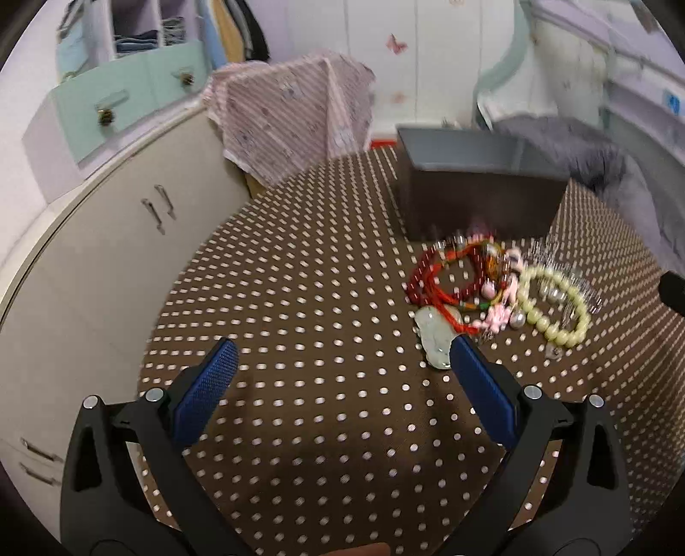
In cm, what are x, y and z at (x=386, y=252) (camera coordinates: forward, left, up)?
(20.2, -3.3, 0.9)

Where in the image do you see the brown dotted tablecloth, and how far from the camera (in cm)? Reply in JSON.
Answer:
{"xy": [300, 300], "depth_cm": 18.0}

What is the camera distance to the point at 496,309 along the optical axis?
147 millimetres

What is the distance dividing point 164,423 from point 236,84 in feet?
3.379

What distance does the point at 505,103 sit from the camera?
3.822 ft

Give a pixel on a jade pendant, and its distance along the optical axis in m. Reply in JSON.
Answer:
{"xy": [435, 338], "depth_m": 0.138}

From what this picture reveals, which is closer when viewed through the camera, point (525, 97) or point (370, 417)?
point (370, 417)

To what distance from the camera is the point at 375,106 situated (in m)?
1.389

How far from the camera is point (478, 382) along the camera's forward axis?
8.1 centimetres

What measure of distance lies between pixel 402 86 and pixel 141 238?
1.505m

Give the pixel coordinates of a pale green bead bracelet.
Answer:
(557,308)

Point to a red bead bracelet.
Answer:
(433,274)

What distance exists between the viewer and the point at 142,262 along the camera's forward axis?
0.543 meters

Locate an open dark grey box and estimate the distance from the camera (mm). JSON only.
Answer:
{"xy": [475, 188], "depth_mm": 163}

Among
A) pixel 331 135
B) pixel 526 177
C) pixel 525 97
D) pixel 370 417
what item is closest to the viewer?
pixel 370 417

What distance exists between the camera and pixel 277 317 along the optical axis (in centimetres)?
16.9

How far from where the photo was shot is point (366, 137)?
1.214 meters

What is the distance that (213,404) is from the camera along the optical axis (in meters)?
0.083

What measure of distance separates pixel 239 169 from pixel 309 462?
1.140 metres

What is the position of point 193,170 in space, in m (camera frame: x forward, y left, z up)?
(0.731, 0.494, 0.308)

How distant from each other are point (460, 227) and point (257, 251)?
0.166m

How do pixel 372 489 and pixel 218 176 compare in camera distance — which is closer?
pixel 372 489

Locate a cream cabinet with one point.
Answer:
[99,240]
